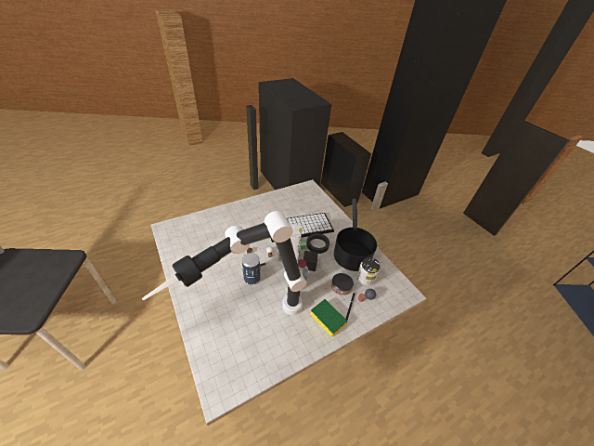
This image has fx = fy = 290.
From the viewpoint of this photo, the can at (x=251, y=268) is 1.06 meters away.
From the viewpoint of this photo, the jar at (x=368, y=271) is 1.11 meters away.
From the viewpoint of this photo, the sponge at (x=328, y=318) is 1.02 meters away.
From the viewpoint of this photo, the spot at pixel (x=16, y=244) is 2.05 meters away.
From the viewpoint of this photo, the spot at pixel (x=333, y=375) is 1.56 meters away.
